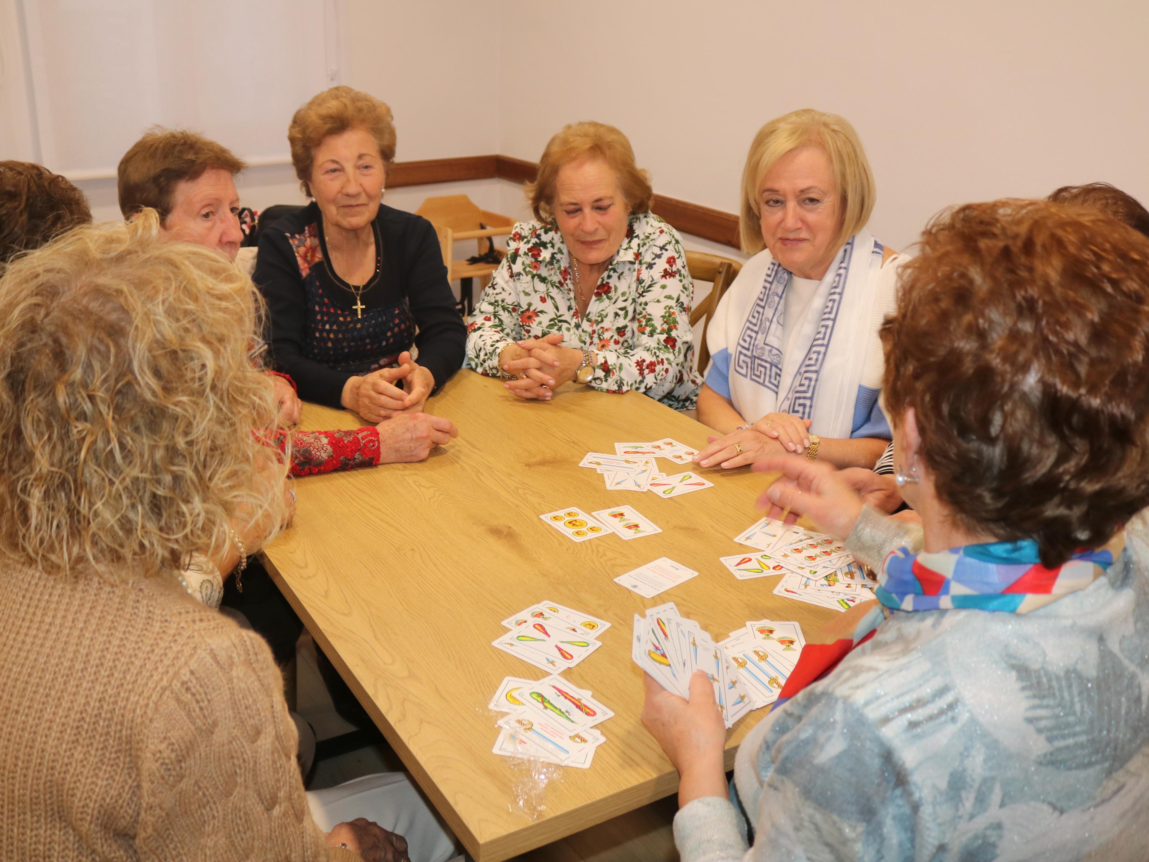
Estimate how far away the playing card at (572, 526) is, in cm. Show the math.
Endpoints: (541, 515), (611, 532)
Physical span: about 15.0 cm
Span in pixels = sqrt((611 - 541)^2 + (532 - 515)^2) = 72 px
Focal length: about 940 px
Distance = focal length * physical span / span in pixels = 940 * 15.0 / 72 = 195.8 cm
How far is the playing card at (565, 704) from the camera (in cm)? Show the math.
Endpoints: (517, 696), (613, 714)
Physical span: about 14.4 cm
Span in pixels = sqrt((613 - 517)^2 + (714 - 696)^2) = 98 px
Distance = focal length * physical span / span in pixels = 940 * 14.4 / 98 = 138.1 cm
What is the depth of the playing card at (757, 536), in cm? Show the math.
Endpoints: (733, 539), (787, 525)
Physical span: about 11.3 cm
Span in pixels = sqrt((787 - 733)^2 + (539 - 525)^2) = 56 px
Distance = focal length * physical span / span in pixels = 940 * 11.3 / 56 = 189.7 cm
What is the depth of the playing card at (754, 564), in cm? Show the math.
Endpoints: (720, 560), (789, 571)
Physical span: about 13.3 cm
Span in pixels = sqrt((789 - 720)^2 + (571 - 560)^2) = 70 px
Distance = focal length * physical span / span in pixels = 940 * 13.3 / 70 = 178.6 cm
